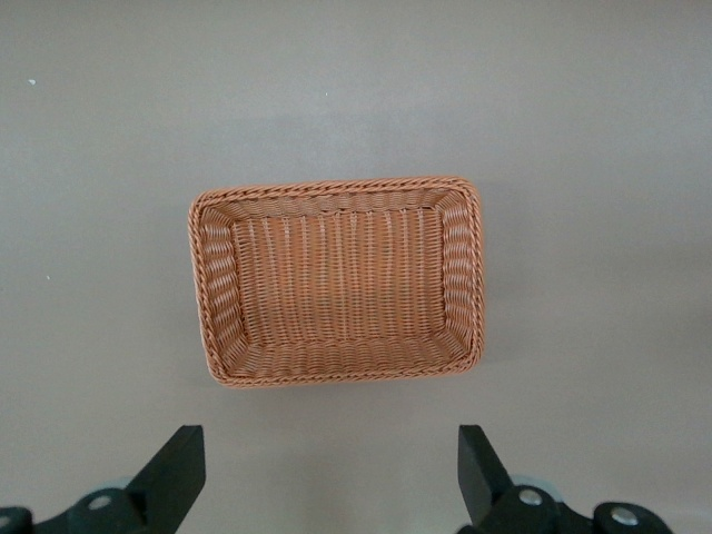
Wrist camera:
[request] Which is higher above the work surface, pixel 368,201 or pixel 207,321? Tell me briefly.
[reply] Of pixel 368,201 and pixel 207,321, pixel 207,321 is higher.
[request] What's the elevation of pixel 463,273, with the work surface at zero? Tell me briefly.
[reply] Relative to the work surface, the height of pixel 463,273 is 44 mm.
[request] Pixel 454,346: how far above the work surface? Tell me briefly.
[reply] Relative to the work surface, the height of pixel 454,346 is 34 mm.
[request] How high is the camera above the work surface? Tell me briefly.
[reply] The camera is 565 mm above the work surface.
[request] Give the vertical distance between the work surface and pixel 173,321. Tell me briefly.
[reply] Relative to the work surface, the height of pixel 173,321 is 0 mm.
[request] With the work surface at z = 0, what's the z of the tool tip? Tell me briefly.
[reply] The tool tip's height over the work surface is 411 mm.
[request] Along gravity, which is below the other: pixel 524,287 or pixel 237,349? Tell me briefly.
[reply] The one that's lower is pixel 524,287.
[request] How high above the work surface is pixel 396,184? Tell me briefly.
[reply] Relative to the work surface, the height of pixel 396,184 is 50 mm.
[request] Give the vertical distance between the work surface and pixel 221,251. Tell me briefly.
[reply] Measured up from the work surface, pixel 221,251 is at 27 mm.
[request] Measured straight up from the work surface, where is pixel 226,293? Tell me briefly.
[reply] Pixel 226,293 is 25 mm above the work surface.
